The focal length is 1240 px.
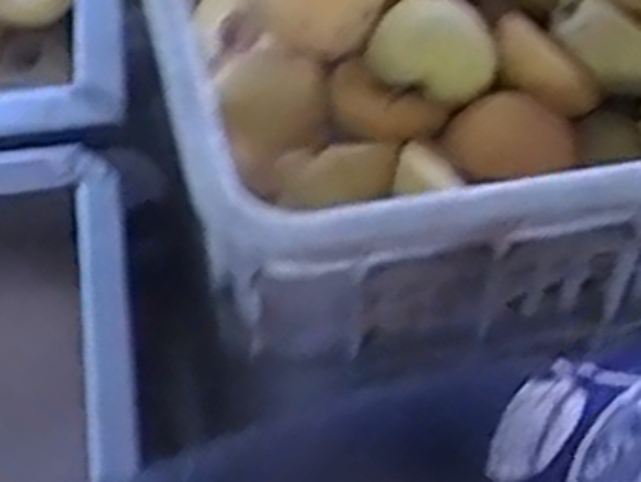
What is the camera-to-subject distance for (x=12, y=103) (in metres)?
0.658

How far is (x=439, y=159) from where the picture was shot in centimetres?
56.2

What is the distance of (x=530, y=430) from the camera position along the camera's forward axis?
35.6cm

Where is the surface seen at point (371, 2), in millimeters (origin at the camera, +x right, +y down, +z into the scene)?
(24, -113, 586)

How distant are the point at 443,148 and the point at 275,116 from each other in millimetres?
79

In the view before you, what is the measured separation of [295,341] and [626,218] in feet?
0.513

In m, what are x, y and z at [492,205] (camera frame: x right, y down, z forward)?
(0.069, -0.015, 0.517)

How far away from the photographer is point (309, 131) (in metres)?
0.574

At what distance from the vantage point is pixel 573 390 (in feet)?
1.173

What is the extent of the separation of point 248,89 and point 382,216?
0.115 meters

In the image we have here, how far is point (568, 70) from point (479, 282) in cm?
10.8

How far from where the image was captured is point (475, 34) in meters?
0.586

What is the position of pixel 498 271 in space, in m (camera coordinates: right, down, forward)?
(0.077, 0.012, 0.561)

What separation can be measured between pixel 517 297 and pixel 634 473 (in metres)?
0.269

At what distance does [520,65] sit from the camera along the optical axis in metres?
0.598

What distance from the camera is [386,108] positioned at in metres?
0.587

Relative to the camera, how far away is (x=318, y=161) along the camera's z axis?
0.562m
